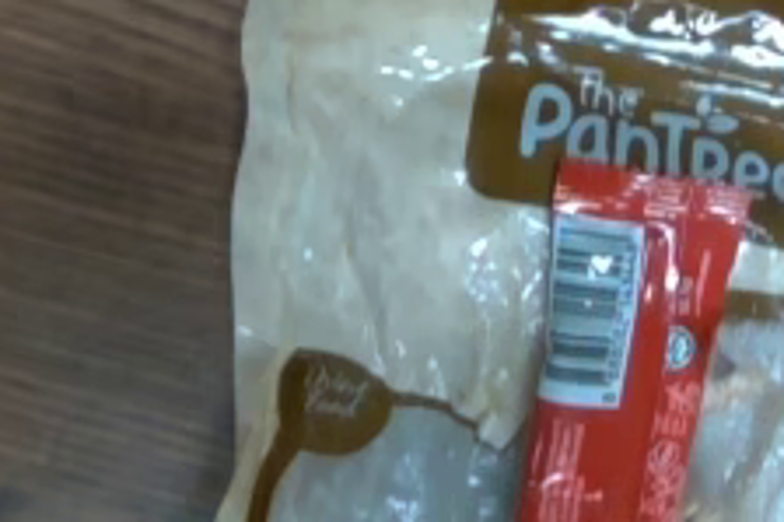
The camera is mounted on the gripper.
To move the barcode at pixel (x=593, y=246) off the picture by the shortest route, should it be slid right or left?
(A) left
(B) right
B
Which way should the barcode slide to get closer to the centre of the photo, right or left?
(A) right
(B) left
B
